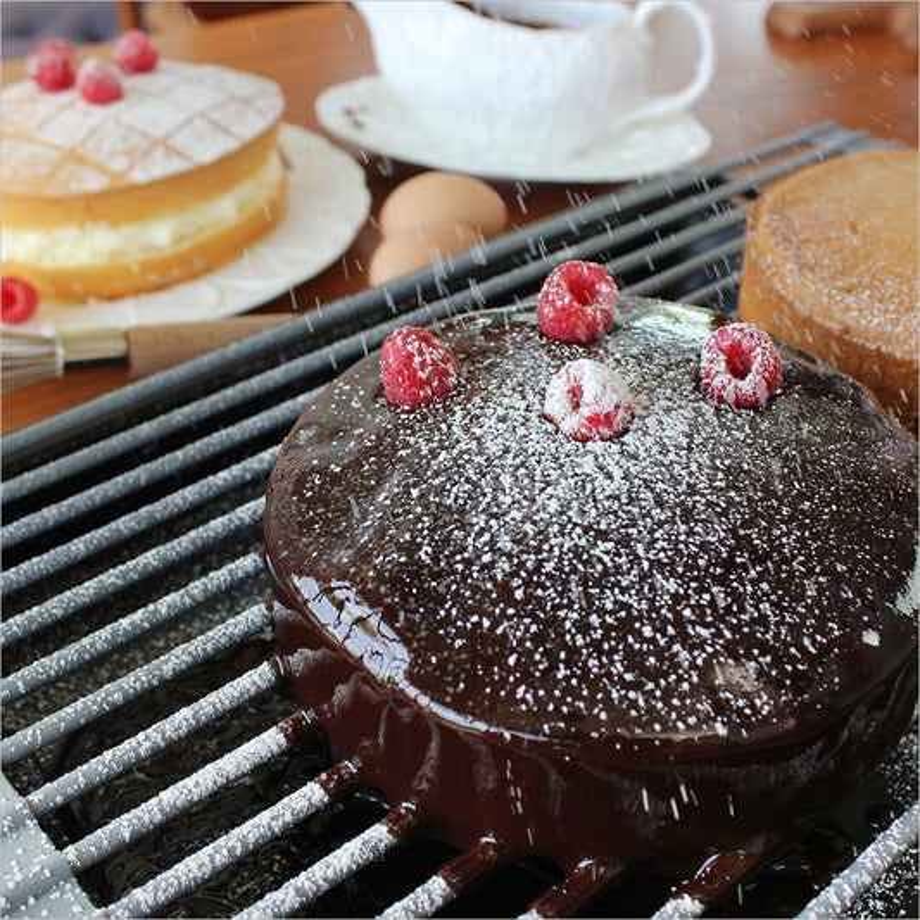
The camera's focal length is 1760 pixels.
For the round layer cake at 598,594, is its width over 40 centimeters? Nope.
Tell me how long the white saucer at 416,145 is, end to end. 17.9 centimeters.
Can you estimate how wide the fresh raspberry at 741,366 actually is? 2.5 centimeters.
how wide would u say the wire rack bar at 152,739 is 0.7 centimeters.
Which one is less deep in the scene, the wire rack bar at 152,739 or the brown egg at 444,204? The wire rack bar.
How far is the white saucer at 416,145 from the brown egg at 444,204? 7.7 centimeters.
